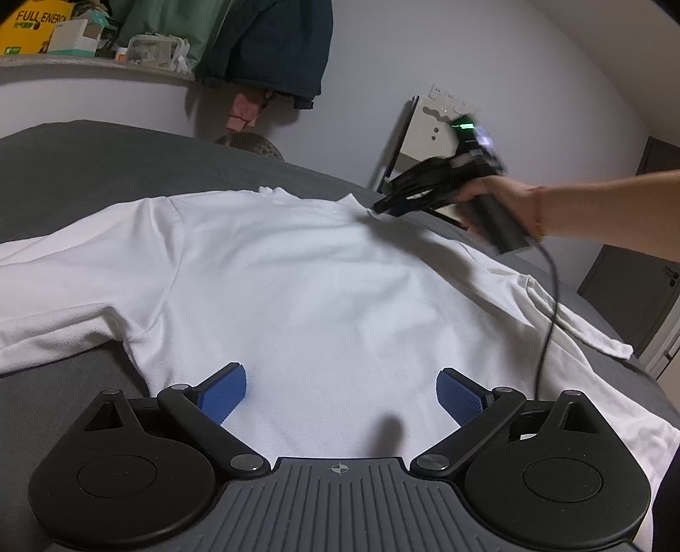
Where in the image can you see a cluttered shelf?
[63, 38]

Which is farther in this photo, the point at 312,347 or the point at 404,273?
the point at 404,273

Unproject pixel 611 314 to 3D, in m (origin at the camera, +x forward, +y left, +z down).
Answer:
(1.742, -2.074, 0.141)

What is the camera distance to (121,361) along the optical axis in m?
0.120

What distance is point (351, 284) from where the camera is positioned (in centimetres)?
25.5

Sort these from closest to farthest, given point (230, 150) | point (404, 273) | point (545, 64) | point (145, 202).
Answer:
point (145, 202) < point (404, 273) < point (230, 150) < point (545, 64)

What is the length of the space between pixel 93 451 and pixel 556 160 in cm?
234.7

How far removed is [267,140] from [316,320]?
5.149ft

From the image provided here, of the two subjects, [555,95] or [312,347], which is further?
[555,95]

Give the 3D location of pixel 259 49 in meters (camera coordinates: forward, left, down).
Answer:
(0.930, 0.318, -0.971)

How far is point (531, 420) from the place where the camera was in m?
0.082

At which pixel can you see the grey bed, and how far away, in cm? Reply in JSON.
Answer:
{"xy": [85, 169], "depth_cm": 25.3}

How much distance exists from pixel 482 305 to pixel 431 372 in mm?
173

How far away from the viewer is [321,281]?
24.0 cm

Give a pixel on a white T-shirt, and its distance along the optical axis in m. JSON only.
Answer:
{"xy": [297, 276], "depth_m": 0.233}

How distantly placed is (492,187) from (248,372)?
12.36 inches

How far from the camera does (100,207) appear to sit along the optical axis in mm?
206

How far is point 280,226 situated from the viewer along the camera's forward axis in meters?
0.291

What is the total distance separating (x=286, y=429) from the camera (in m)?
0.127

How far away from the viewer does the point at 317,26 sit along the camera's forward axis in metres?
0.954
